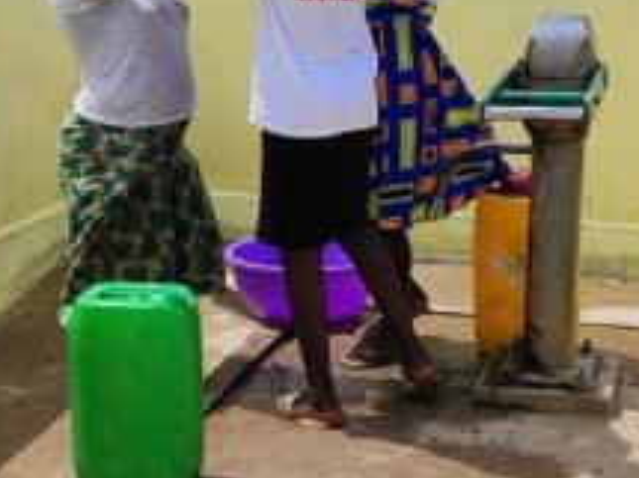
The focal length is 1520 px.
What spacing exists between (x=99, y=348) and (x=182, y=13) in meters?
1.58

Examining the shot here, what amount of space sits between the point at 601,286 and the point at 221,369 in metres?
1.96

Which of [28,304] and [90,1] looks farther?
[28,304]

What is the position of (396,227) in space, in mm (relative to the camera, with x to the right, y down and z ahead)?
(255, -39, 4997)

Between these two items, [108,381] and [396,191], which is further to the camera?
[396,191]

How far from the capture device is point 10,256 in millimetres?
6292

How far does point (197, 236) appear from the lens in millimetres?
5439

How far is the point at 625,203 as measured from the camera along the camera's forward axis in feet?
21.5

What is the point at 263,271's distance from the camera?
5628 millimetres

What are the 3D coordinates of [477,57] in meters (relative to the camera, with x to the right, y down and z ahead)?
(0.68, -0.78, 6.55)

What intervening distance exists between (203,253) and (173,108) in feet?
1.86

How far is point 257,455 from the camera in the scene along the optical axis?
4.56 meters

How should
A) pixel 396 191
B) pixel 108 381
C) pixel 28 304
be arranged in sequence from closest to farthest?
pixel 108 381 < pixel 396 191 < pixel 28 304

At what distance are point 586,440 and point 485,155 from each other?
1.01 meters

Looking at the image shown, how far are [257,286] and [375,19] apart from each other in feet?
4.22

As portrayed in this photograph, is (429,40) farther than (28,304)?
No

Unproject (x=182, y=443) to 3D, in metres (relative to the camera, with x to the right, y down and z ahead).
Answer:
(-0.37, 0.56, 4.16)

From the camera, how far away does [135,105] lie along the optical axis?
5084mm

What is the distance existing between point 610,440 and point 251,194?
2651mm

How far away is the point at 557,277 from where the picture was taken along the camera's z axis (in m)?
4.88

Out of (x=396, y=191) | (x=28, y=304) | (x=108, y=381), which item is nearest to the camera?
(x=108, y=381)

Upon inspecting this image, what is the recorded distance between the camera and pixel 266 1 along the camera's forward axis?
436cm

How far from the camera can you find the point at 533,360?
500 cm
